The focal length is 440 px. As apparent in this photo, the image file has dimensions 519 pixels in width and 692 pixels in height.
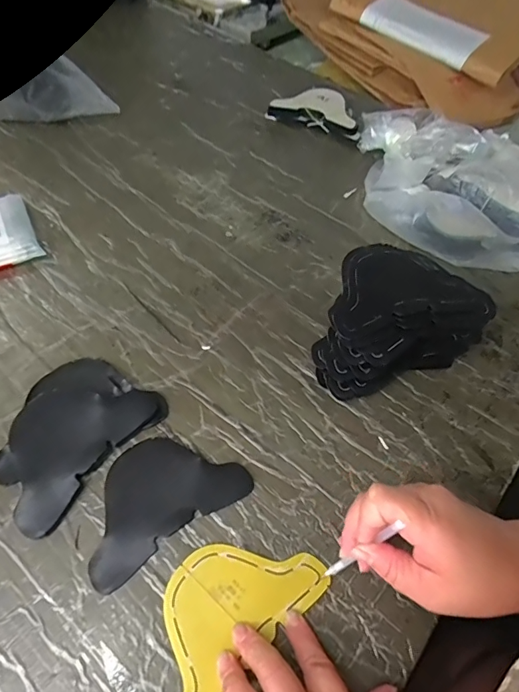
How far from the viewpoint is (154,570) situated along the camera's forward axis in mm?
338

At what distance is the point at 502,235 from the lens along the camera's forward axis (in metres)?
0.509

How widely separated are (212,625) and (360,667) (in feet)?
0.354

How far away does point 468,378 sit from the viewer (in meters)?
0.442

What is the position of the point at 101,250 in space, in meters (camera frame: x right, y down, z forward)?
(-0.190, -0.114, 0.522)

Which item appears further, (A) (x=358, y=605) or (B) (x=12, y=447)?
(B) (x=12, y=447)

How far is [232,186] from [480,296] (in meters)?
0.349

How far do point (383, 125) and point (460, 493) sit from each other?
44.0 centimetres

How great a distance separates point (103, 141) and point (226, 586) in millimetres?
603

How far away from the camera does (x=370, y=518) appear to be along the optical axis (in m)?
0.271

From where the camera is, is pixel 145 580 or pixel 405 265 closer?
pixel 145 580

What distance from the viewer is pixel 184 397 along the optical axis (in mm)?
422

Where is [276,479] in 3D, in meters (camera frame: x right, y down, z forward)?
(0.015, 0.117, 0.380)

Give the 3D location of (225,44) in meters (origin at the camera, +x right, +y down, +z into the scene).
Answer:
(-0.061, -0.544, 0.787)

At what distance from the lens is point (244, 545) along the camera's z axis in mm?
349

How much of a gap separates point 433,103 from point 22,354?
75.3 centimetres

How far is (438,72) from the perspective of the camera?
72.3 centimetres

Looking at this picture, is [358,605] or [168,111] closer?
[358,605]

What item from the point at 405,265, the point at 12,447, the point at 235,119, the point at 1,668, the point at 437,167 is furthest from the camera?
the point at 235,119

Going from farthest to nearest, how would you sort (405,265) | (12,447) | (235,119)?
(235,119), (405,265), (12,447)

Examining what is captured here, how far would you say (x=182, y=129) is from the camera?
0.657 metres

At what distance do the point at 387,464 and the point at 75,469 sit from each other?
272 millimetres

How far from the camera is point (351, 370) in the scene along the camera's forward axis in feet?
1.317
